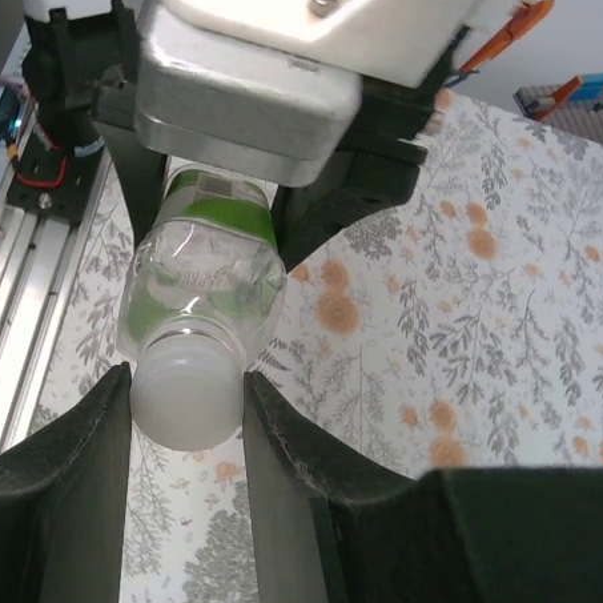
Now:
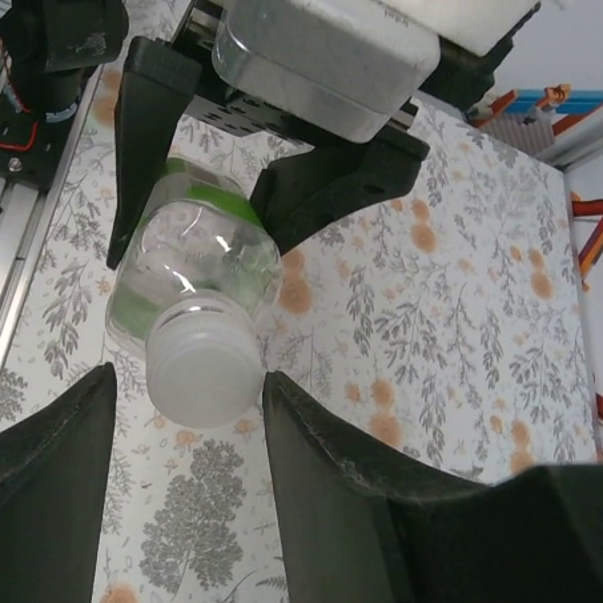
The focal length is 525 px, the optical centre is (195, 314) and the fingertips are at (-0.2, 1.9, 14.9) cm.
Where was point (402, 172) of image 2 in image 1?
[397, 181]
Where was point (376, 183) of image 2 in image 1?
[369, 194]
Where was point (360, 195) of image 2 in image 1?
[360, 204]
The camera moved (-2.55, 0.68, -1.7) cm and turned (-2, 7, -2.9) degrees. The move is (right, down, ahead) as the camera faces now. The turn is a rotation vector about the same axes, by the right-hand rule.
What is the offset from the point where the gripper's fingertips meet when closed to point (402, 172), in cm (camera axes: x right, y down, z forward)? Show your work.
In image 1: (397, 181)
Lens distortion: small
Without the rotation = (397, 181) rotated by (2, -7, 2.9) degrees = (334, 175)
Parallax in x = 334 - 402 = -68 px
Pixels from centre = 334 - 195 = 139 px
Depth = (focal length * move right - pixels from centre * move ahead) / parallax = (525 * (-2.55) - 139 * (-1.7)) / (-68) = (-1338.75 - (-236.3)) / (-68) = -1102.45 / (-68) = 16.2 cm
Right of the camera = (x - centre x) * depth / focal length = (402 - 195) * 16.2 / 525 = 6.4 cm
Down from the camera = (y - centre y) * depth / focal length = (172 - 314) * 16.2 / 525 = -4.4 cm
Offset = (right, down, depth) - fingertips = (6.4, -4.4, 16.2) - (-0.2, 1.9, 14.9) = (6.6, -6.3, 1.3) cm
Between the fingers? no
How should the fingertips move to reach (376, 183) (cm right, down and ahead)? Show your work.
In image 1: (369, 194)
Lens distortion: small
Without the rotation = (369, 194) rotated by (2, -7, 2.9) degrees = (307, 186)
Parallax in x = 307 - 376 = -69 px
Pixels from centre = 307 - 195 = 112 px
Depth = (focal length * move right - pixels from centre * move ahead) / parallax = (525 * (-2.55) - 112 * (-1.7)) / (-69) = (-1338.75 - (-190.4)) / (-69) = -1148.35 / (-69) = 16.6 cm
Right of the camera = (x - centre x) * depth / focal length = (376 - 195) * 16.6 / 525 = 5.7 cm
Down from the camera = (y - centre y) * depth / focal length = (183 - 314) * 16.6 / 525 = -4.1 cm
Offset = (right, down, depth) - fingertips = (5.7, -4.1, 16.6) - (-0.2, 1.9, 14.9) = (5.9, -6.0, 1.7) cm
Between the fingers? no
